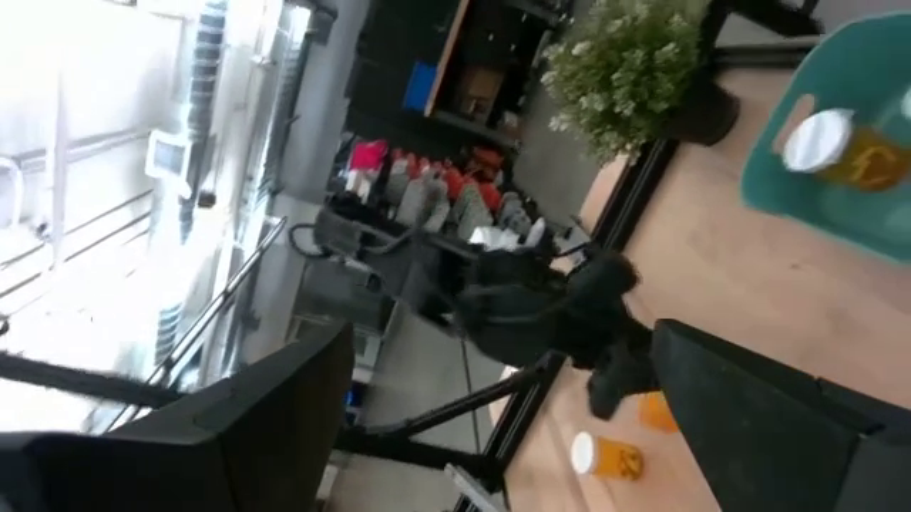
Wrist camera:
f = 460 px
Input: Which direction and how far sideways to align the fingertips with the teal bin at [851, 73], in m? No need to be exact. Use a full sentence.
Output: The lateral shift required before the jaws line up with the teal bin at [851, 73] is 0.29 m to the right.
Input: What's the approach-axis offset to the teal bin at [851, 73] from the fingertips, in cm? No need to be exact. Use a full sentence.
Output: The forward distance from the fingertips along the approach axis to the teal bin at [851, 73] is 28 cm.
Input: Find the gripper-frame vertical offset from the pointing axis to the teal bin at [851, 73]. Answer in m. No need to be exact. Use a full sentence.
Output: The up/down move of the end effector in its own frame that lines it up with the teal bin at [851, 73] is 0.07 m up.
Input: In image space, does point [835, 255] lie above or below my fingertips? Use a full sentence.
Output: In the shot, point [835, 255] is above the fingertips.
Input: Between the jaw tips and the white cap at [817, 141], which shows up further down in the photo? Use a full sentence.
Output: In the photo, the jaw tips appear further down.
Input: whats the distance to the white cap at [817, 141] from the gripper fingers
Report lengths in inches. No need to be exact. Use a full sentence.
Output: Measured at the fingertips, my distance to the white cap at [817, 141] is 14 in.
